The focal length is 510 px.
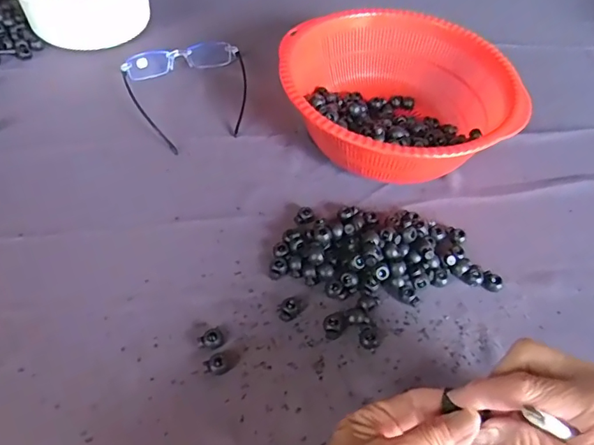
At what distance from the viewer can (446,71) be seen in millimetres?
567

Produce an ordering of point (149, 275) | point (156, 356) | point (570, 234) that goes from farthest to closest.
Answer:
point (570, 234)
point (149, 275)
point (156, 356)

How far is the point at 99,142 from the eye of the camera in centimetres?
54.1

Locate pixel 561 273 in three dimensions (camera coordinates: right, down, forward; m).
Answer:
(0.247, 0.047, 0.468)

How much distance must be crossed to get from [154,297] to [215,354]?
3.00 inches

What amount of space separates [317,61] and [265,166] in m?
0.141

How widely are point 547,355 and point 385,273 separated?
6.31 inches

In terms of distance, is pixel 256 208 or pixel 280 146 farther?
pixel 280 146

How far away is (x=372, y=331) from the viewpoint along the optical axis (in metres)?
0.413

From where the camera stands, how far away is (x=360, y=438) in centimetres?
30.1

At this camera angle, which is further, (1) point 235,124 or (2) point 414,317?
(1) point 235,124

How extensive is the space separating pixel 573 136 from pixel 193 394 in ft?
1.651

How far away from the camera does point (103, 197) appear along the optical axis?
499mm

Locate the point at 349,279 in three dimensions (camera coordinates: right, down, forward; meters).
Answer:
(0.045, 0.049, 0.435)

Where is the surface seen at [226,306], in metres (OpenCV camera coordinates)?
(-0.058, 0.069, 0.426)

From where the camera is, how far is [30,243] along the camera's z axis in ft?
1.503

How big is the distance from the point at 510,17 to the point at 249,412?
79.5 centimetres

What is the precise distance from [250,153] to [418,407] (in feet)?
1.032

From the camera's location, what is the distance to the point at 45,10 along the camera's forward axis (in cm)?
60.7

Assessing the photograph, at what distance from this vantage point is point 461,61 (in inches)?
21.69

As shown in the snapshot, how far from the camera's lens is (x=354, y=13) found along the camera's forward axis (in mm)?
548

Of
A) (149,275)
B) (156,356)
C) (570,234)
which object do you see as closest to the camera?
(156,356)

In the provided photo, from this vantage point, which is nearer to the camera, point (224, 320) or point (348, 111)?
point (224, 320)
